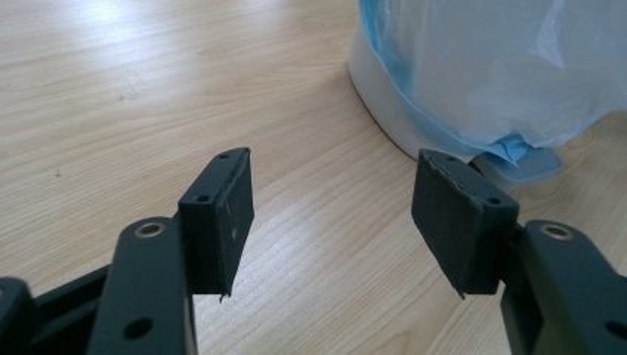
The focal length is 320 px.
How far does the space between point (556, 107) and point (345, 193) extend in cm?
13.9

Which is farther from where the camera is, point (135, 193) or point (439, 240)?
point (135, 193)

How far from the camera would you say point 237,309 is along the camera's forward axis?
17.8 cm

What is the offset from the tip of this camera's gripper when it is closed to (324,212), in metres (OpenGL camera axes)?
(0.003, -0.029, -0.117)

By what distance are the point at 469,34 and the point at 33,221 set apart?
268 mm

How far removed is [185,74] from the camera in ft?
0.93

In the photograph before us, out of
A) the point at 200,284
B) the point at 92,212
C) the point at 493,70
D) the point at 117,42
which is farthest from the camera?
the point at 117,42

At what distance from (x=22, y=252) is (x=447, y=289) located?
0.25 meters

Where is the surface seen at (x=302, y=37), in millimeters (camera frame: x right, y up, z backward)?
(-12, 153, -350)

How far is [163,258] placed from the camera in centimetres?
6.6

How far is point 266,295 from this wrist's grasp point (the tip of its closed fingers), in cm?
11.1

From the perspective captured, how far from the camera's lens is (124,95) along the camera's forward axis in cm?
25.6

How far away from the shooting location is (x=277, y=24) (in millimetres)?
358

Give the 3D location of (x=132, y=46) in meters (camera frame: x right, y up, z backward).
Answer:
(-0.167, 0.121, -0.293)

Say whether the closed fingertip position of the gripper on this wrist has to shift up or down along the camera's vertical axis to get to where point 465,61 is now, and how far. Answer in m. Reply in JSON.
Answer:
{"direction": "up", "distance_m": 0.061}

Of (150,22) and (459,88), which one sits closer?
(459,88)

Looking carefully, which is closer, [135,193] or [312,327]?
[312,327]

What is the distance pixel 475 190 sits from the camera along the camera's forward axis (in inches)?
3.23

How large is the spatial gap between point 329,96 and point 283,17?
0.14 meters

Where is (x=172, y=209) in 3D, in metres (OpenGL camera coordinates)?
(-0.091, -0.020, -0.206)

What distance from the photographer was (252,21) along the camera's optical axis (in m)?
0.35

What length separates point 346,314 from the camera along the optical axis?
18.7 centimetres

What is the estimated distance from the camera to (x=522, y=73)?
0.17 m

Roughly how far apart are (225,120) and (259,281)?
134 millimetres

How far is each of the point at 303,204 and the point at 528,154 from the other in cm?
18.2

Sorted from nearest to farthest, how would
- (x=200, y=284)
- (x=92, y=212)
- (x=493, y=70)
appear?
1. (x=200, y=284)
2. (x=493, y=70)
3. (x=92, y=212)

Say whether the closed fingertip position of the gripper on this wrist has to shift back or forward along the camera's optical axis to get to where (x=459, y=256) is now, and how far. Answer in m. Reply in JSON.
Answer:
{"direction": "back", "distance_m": 0.023}
